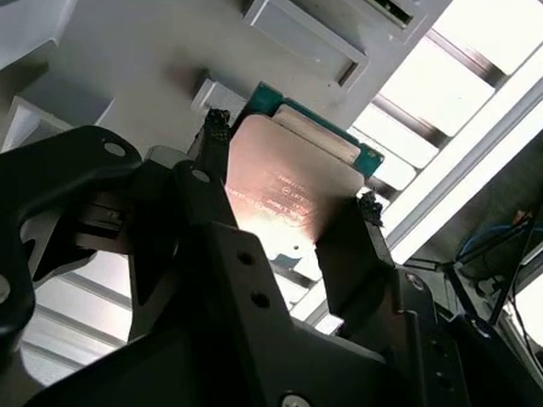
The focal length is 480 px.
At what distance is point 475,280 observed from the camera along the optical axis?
1397 mm

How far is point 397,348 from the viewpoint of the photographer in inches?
3.71

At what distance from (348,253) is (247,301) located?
0.070 metres

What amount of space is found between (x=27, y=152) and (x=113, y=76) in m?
0.154

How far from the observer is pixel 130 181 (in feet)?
0.345

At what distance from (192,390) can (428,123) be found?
223 millimetres

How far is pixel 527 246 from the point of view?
1.107 meters

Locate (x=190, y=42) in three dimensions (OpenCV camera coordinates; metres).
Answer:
(-0.038, -0.075, 0.224)

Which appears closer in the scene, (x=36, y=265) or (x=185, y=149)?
(x=36, y=265)

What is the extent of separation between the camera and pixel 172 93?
23.6cm

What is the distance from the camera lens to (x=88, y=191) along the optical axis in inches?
3.74

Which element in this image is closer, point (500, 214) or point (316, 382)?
point (316, 382)

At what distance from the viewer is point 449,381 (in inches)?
3.38

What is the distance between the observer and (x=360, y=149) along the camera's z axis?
142 mm

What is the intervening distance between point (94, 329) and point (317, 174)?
253 mm

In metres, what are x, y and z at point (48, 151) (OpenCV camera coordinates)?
(-0.044, -0.010, 0.093)

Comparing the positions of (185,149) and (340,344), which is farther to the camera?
(185,149)

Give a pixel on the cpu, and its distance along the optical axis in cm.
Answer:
(287, 198), 14.8 cm
